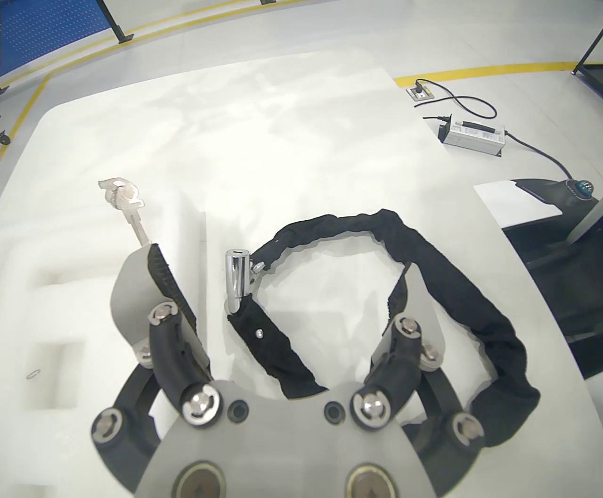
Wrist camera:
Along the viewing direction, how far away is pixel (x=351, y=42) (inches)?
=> 57.8 inches
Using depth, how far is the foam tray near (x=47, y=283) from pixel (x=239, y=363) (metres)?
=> 0.219 metres
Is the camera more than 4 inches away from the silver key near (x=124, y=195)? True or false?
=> true
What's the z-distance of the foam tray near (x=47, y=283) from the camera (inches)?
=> 8.5 inches
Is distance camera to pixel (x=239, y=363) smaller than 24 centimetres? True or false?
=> true
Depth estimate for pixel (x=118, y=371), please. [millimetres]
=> 174 millimetres
